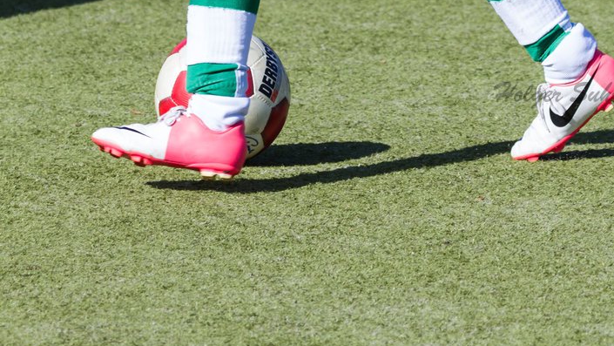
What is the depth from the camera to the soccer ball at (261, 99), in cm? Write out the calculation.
Edges: (153, 98), (290, 98)
True span across the line of sight ≈ 25.8 cm
Span in the image = 290 − 153 = 137 px
Focal length ≈ 3380 px
Distance = focal length × true span / span in the image = 3380 × 25.8 / 137 = 636.5 cm
